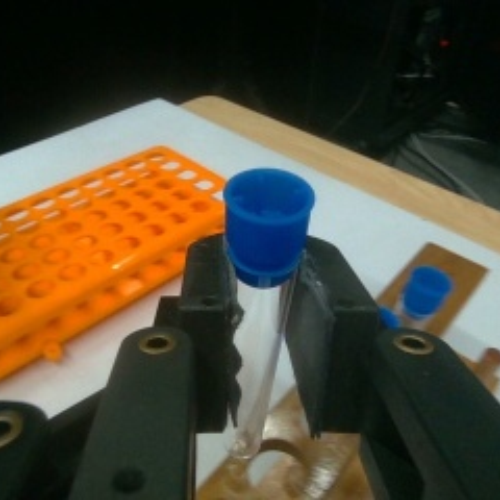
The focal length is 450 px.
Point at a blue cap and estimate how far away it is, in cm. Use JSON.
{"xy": [267, 194], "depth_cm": 7.7}
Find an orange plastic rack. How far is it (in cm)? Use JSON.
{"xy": [69, 253], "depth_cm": 31.6}
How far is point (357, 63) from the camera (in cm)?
143.2
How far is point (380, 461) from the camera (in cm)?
7.0
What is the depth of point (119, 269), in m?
0.306
